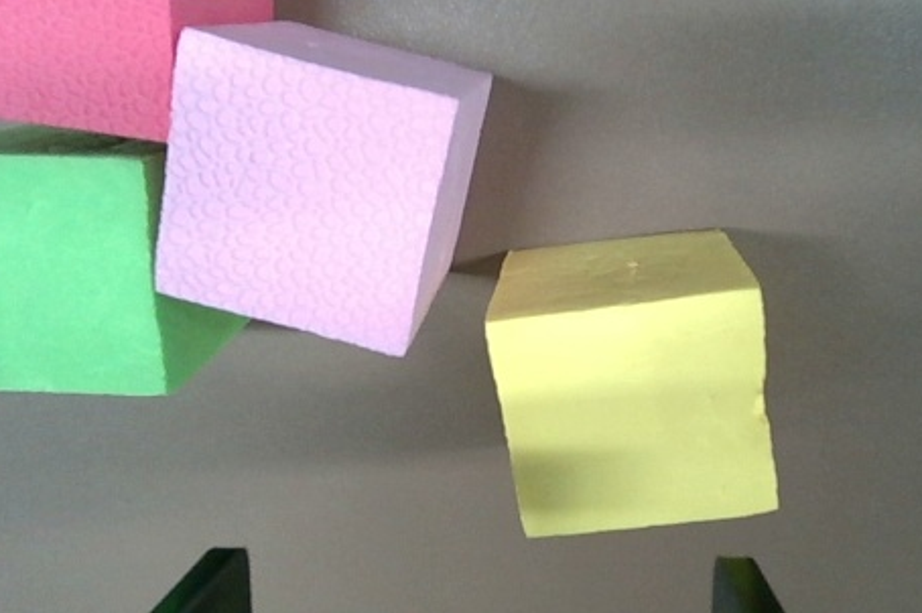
Is a rightward move in the image the correct choice for getting from the yellow block seen at column 628, row 342 to the green cube seen at column 31, row 220?
No.
From the camera's view, which side of the green cube seen at column 31, row 220 should you push, right or left, to slide it away from the yellow block seen at column 628, row 342?
Right.
